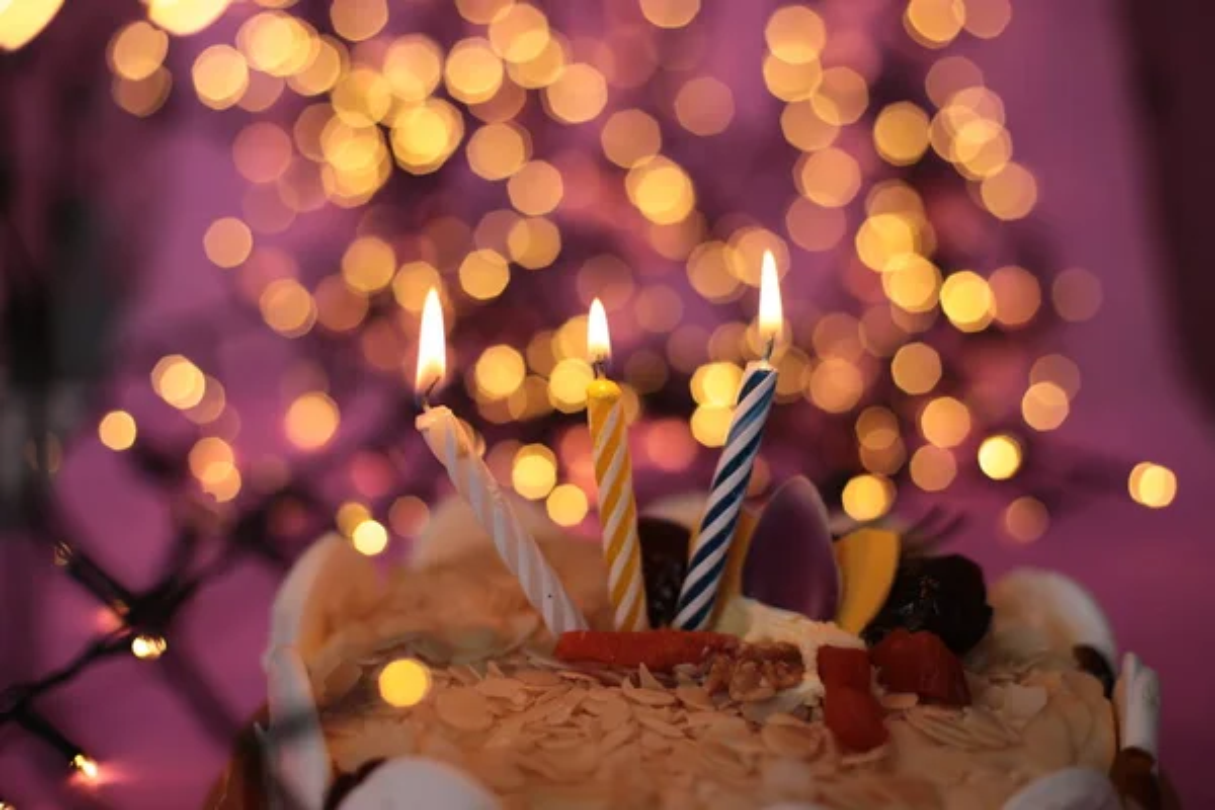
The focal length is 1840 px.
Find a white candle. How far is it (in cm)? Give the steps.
Location: (484, 484)
Opposite edges: (428, 294), (557, 634)
Apparent span = √((557 − 428)² + (634 − 294)²) = 364 px
Real span ≈ 6.7 cm
Distance from the camera = focal length × real span ÷ apparent span = 1840 × 6.7 ÷ 364 = 33.9 cm
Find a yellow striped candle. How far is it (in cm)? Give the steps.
Location: (616, 484)
Opposite edges: (596, 298), (632, 626)
Apparent span = √((632 − 596)² + (626 − 298)²) = 330 px
Real span ≈ 6.3 cm
Distance from the camera = focal length × real span ÷ apparent span = 1840 × 6.3 ÷ 330 = 35.1 cm
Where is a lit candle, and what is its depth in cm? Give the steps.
Location: (732, 470)
Opposite edges: (691, 628), (772, 260)
Apparent span = √((772 − 691)² + (628 − 260)²) = 377 px
Real span ≈ 7.2 cm
Distance from the camera = focal length × real span ÷ apparent span = 1840 × 7.2 ÷ 377 = 35.1 cm
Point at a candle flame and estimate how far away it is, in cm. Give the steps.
Location: (430, 345)
Opposite edges: (424, 393), (434, 288)
Apparent span = √((434 − 424)² + (393 − 288)²) = 105 px
Real span ≈ 1.9 cm
Distance from the camera = focal length × real span ÷ apparent span = 1840 × 1.9 ÷ 105 = 33.3 cm
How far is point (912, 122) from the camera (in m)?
0.461
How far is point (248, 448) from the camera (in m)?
0.452
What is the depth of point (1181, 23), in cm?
45.5
